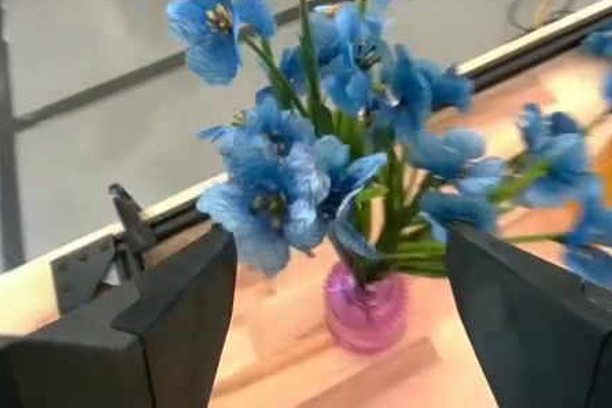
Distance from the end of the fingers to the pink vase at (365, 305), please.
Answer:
~19.2 centimeters
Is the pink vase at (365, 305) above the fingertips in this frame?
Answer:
no
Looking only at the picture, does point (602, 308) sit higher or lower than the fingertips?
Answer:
lower
